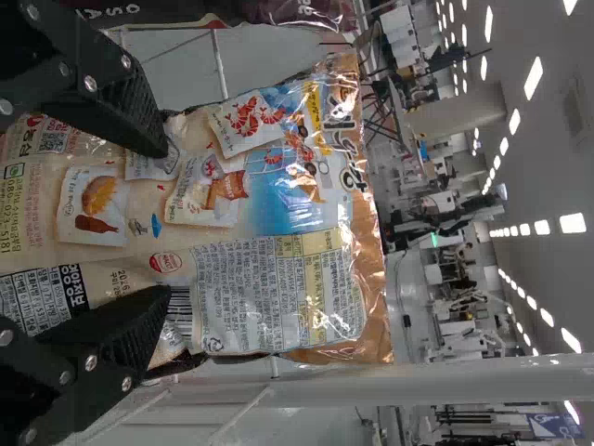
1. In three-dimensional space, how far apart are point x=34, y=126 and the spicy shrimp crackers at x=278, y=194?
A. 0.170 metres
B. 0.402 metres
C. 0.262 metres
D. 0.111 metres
D
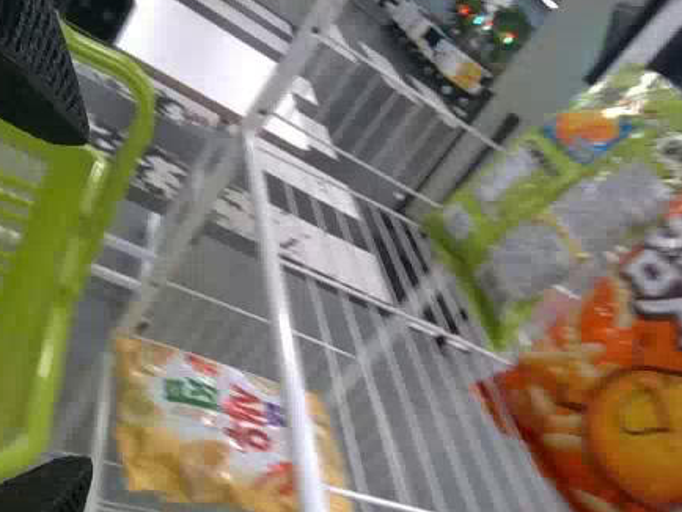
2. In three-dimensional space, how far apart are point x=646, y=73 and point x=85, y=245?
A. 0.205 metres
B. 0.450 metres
B
